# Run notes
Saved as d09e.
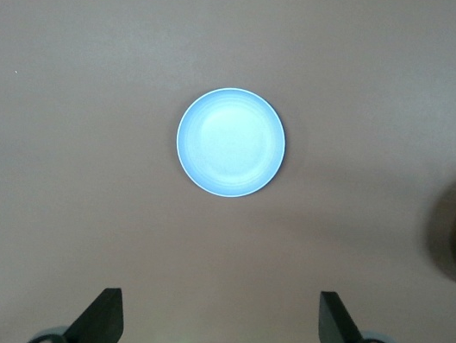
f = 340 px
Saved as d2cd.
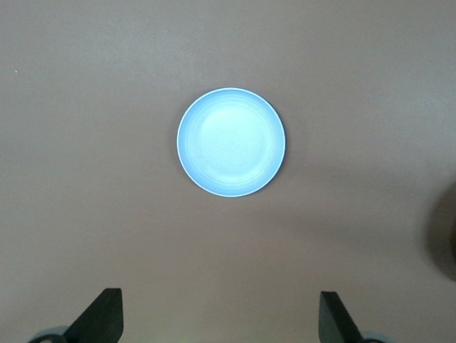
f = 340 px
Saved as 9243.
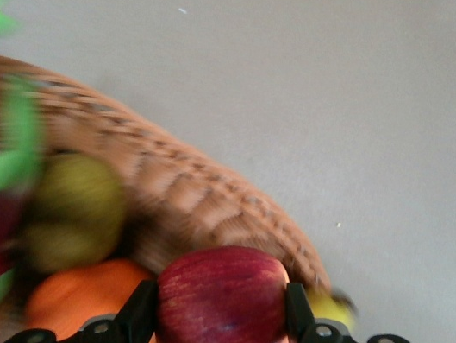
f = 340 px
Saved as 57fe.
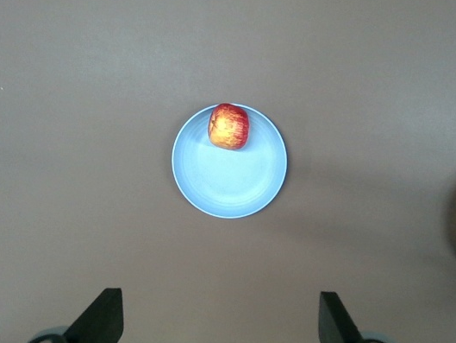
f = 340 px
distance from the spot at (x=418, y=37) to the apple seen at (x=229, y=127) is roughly 35.4 cm
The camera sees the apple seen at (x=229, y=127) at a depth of 53.5 cm.
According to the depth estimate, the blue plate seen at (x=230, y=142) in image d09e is 63.8 cm from the camera.
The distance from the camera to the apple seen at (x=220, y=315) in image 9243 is 12.8 cm.
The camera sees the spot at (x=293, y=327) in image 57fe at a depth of 64.7 cm.
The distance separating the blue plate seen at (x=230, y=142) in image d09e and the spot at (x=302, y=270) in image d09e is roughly 30.1 cm.
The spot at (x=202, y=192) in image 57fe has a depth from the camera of 61.5 cm.
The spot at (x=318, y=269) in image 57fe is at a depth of 62.5 cm.
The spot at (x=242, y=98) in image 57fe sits 59.3 cm from the camera.
